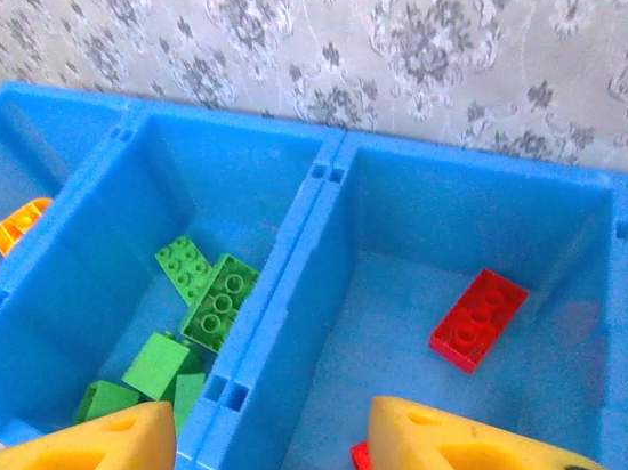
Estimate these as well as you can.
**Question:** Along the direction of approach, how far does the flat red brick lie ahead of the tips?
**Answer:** 17.0 cm

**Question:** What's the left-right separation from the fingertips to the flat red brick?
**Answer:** right: 13.4 cm

